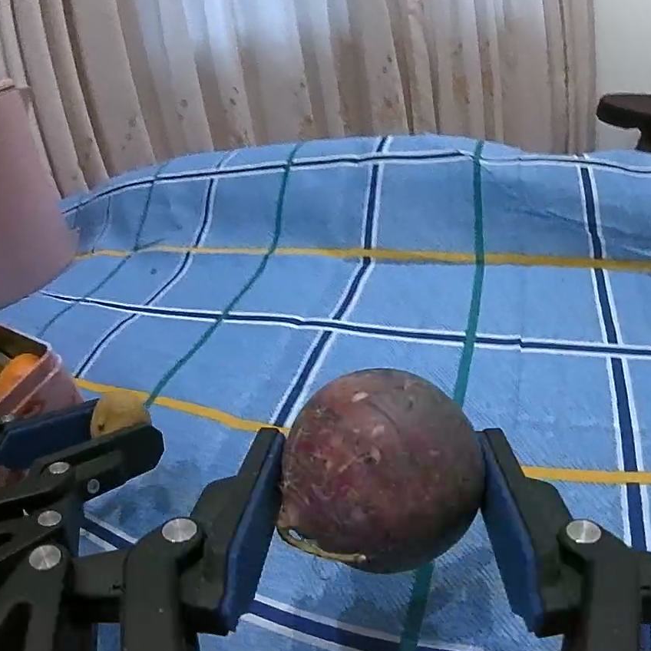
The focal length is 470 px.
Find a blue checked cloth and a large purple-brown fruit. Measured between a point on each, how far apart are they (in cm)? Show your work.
Blue checked cloth: at (228, 282), depth ≈ 32.7 cm
Large purple-brown fruit: at (381, 459), depth ≈ 9.1 cm
Offset in the image plane ≈ 12.0 cm
Depth offset = 32.7 − 9.1 = 23.6 cm
Total distance = √(offset in the image plane² + depth offset²) = √(12.0² + 23.6²) = 26.5 cm
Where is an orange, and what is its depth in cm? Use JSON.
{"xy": [19, 365], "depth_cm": 20.5}
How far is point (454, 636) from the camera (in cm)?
12.2
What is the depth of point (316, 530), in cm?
9.2
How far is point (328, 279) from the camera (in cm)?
31.3
